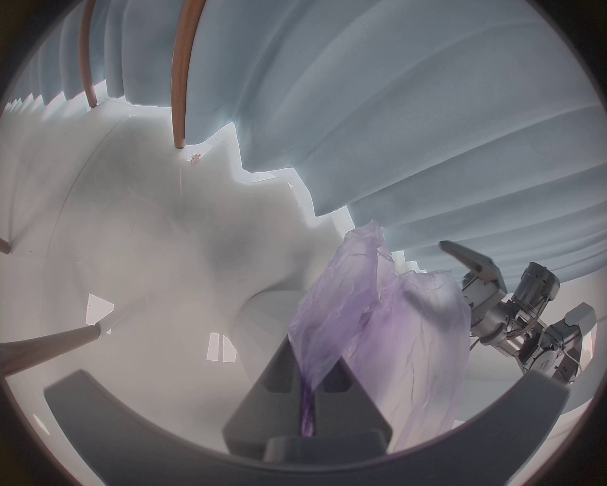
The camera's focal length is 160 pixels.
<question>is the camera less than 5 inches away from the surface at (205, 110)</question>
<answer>no</answer>
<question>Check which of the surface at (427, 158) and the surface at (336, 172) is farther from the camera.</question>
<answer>the surface at (336, 172)</answer>
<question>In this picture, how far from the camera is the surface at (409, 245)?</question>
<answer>20.7 inches</answer>
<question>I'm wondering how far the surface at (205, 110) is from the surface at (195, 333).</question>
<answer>16.6 inches</answer>
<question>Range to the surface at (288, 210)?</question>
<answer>17.3 inches</answer>
